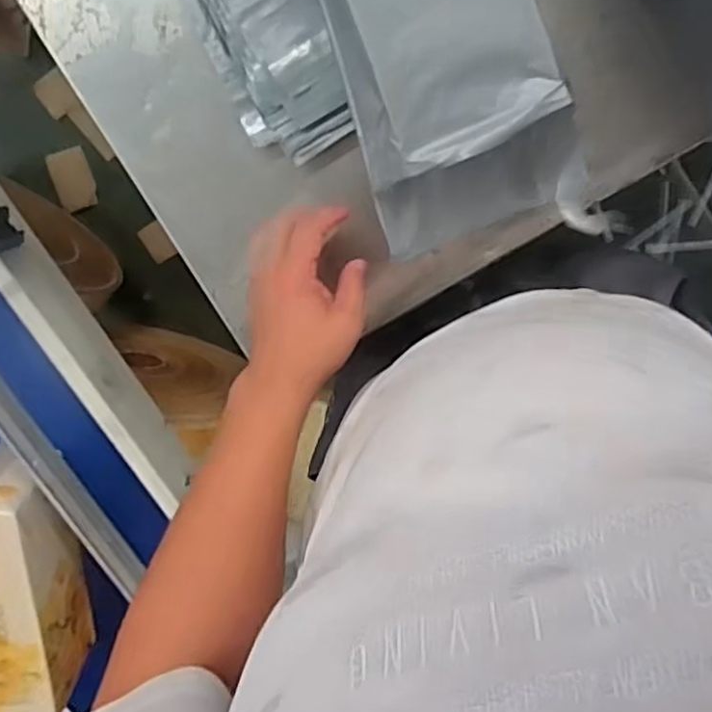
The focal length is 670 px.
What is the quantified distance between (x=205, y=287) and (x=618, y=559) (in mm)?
484

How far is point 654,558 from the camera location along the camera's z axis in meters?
0.23

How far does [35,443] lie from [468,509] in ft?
2.24

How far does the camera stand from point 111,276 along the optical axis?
1282mm

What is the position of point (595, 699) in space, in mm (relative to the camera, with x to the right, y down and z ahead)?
(71, 100, 204)

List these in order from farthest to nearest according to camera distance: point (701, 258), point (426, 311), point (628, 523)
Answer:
point (701, 258) → point (426, 311) → point (628, 523)

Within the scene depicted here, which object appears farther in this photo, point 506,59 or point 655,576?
point 506,59

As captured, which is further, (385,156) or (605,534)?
(385,156)

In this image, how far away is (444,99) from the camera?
1.552ft

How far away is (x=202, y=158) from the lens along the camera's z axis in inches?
23.70

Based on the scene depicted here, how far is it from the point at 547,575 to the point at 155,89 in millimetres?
539

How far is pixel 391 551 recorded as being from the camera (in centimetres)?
29.5

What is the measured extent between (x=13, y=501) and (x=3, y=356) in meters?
0.17

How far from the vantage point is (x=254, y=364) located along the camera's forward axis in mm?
525

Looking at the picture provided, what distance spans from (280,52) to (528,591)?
47.8 centimetres

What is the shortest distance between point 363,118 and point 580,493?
348 mm

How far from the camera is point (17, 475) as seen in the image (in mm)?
824

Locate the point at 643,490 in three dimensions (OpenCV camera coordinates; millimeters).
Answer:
(112, 51, 259)

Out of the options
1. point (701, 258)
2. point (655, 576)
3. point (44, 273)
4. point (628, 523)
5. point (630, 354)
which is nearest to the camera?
point (655, 576)

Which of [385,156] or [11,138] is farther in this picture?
[11,138]

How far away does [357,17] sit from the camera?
0.46 m

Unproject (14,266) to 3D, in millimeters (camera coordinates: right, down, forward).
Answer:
(-412, -114, 820)

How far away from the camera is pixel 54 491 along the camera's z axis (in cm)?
81.3
